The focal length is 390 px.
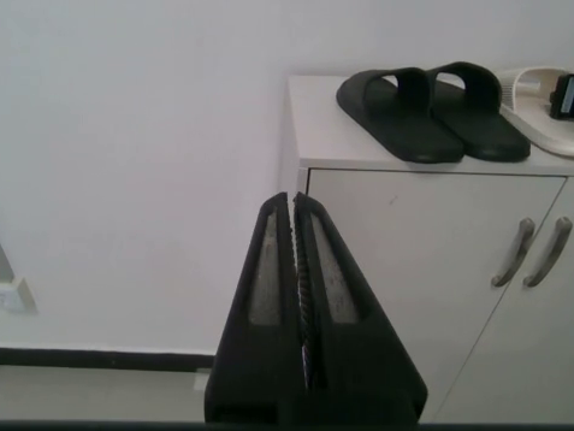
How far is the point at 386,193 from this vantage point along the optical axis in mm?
423

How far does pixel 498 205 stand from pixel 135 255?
2.291 ft

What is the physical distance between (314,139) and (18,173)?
0.617 m

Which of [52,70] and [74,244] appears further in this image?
[74,244]

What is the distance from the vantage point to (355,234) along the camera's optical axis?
450 millimetres

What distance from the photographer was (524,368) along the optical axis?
2.089ft

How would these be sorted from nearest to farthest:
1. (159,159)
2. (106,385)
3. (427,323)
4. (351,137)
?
(351,137)
(427,323)
(159,159)
(106,385)

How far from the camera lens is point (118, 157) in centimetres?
70.9

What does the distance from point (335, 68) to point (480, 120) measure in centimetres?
27.8

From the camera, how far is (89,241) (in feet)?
2.650

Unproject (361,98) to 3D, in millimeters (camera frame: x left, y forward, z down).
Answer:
(-87, 470, -139)

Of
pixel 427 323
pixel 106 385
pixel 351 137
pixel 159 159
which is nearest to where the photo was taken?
pixel 351 137

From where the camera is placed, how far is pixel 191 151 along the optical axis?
715 mm

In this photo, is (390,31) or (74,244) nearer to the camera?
(390,31)

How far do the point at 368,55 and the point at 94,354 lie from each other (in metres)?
0.971

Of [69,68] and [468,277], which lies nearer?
[468,277]

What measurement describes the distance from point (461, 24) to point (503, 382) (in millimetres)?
586

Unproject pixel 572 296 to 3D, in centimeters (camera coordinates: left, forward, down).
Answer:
(-38.2, 54.4, 10.9)

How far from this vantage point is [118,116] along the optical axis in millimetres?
670

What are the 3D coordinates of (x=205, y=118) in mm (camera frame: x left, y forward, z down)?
(148, 685, -172)

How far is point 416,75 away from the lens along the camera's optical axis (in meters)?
0.488

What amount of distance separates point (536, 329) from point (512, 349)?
0.164 feet

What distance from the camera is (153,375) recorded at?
103.9 centimetres
